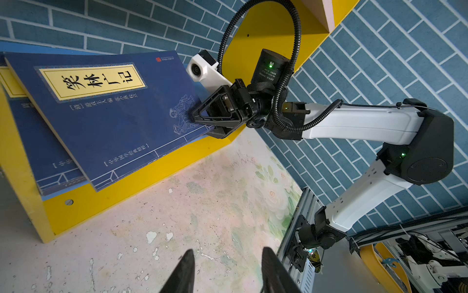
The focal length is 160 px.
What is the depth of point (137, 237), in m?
0.31
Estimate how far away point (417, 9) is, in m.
0.47
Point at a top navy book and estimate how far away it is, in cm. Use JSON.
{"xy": [114, 105], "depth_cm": 19.1}
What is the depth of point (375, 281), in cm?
72.2
